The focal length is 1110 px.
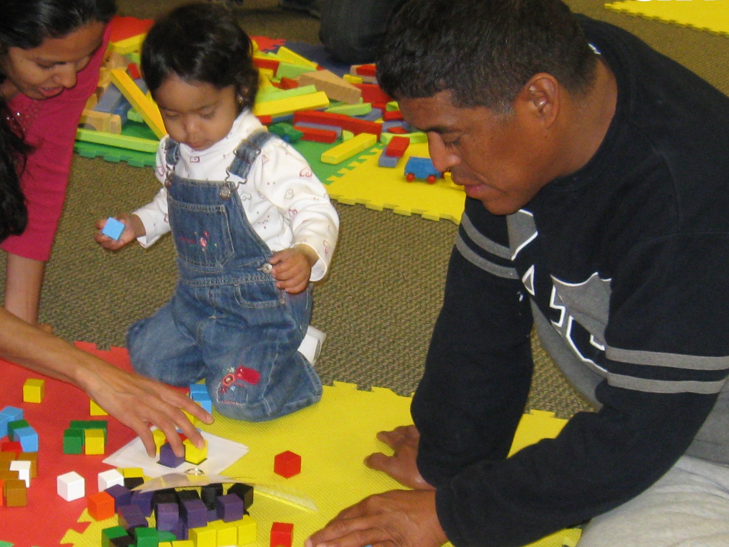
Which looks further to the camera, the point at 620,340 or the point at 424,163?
the point at 424,163

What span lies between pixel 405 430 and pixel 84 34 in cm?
91

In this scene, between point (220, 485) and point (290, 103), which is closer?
point (220, 485)

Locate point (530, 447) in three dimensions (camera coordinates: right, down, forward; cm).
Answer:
(24, 25, 160)

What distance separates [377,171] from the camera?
11.4ft

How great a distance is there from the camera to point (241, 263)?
2.20 metres

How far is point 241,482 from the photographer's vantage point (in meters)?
1.92

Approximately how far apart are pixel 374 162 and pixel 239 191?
1.46 meters

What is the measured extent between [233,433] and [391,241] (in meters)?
1.01

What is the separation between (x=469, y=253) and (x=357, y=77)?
2.57 meters

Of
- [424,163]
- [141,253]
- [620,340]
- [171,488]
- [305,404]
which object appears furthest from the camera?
[424,163]

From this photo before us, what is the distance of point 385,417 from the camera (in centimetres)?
221

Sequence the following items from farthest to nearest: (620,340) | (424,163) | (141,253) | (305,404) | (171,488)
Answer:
(424,163), (141,253), (305,404), (171,488), (620,340)

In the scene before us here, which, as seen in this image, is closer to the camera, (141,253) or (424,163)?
(141,253)

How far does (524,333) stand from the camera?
1.86 meters

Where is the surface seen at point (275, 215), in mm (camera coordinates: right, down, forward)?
(-172, -113, 2159)

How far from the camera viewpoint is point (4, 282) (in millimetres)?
2609

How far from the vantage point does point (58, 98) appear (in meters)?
2.24

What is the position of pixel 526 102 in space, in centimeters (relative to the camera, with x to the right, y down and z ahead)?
(19, -21, 137)

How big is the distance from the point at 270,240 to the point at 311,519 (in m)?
0.57

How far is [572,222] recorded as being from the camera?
1.53 meters

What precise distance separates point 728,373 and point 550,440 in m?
0.25

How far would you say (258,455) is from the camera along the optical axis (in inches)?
81.2
